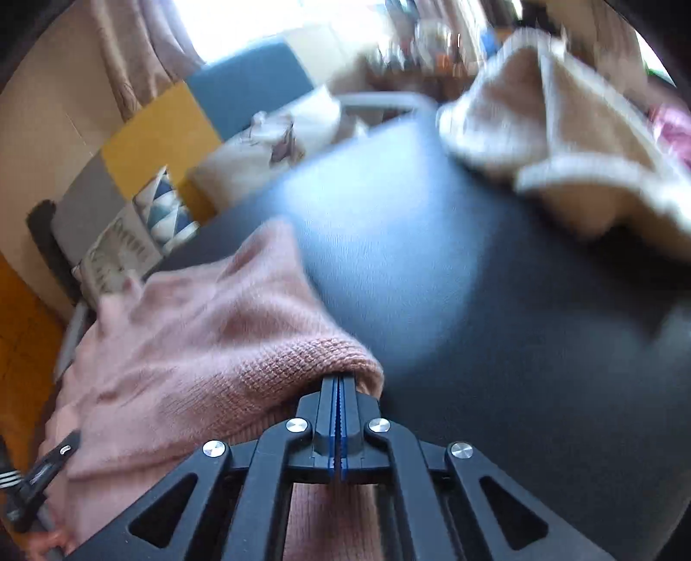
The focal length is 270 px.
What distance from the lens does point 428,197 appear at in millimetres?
205

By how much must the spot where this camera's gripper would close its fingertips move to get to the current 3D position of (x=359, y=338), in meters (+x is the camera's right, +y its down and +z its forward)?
(0.010, -0.015, 0.024)

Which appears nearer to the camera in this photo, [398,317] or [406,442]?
[406,442]

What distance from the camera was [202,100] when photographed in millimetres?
577

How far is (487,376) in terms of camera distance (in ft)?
0.351

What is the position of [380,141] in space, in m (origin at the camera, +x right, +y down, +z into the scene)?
(0.057, -0.230, 0.328)

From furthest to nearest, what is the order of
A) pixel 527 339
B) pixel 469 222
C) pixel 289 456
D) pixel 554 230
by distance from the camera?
pixel 469 222, pixel 554 230, pixel 527 339, pixel 289 456

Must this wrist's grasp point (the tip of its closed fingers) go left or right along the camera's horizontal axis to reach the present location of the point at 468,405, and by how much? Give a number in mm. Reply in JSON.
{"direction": "right", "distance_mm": 56}

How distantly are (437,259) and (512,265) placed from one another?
50mm

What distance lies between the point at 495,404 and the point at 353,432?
0.232 ft

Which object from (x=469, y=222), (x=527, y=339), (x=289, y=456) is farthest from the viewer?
(x=469, y=222)

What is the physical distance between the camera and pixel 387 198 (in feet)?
0.749

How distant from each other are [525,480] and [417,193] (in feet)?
0.727

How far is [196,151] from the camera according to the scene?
655 millimetres

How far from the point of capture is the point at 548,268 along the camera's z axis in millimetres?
121

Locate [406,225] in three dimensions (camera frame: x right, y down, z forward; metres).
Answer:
(0.051, -0.059, 0.195)

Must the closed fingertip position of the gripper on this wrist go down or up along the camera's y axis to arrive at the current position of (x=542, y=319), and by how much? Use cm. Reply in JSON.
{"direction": "up", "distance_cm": 2.7}

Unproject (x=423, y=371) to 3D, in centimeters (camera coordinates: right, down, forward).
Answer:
(4.1, 3.5, 12.4)

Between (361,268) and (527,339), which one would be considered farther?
(361,268)

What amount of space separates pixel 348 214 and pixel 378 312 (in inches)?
4.63

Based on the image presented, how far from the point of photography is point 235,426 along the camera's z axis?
0.111 meters

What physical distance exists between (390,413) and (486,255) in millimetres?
111

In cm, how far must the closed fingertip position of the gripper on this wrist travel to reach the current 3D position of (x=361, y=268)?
8.5

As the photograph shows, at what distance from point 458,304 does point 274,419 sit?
11.3 cm

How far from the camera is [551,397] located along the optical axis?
0.085m

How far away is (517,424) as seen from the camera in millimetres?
87
